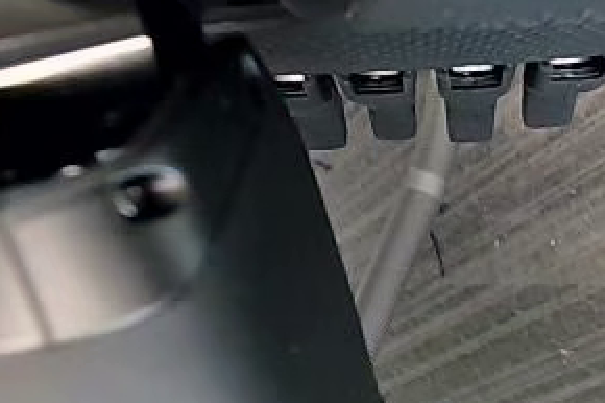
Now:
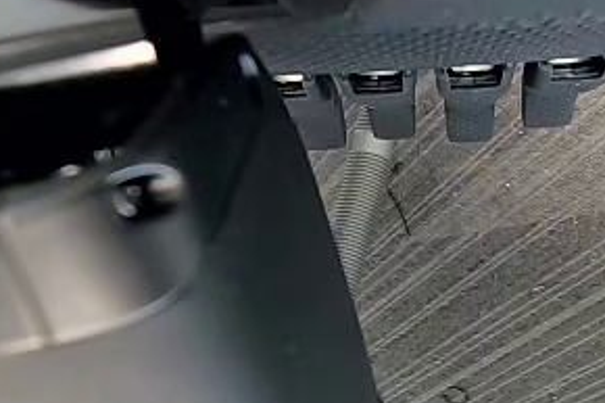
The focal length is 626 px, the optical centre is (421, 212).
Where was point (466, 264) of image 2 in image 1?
[496, 314]
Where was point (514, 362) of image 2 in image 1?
out of view
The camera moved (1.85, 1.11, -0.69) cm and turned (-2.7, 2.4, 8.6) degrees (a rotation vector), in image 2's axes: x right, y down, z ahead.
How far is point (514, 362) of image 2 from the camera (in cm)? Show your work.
Match in image 1: out of view, so can't triangulate
Depth by eye ≈ 80.5 cm
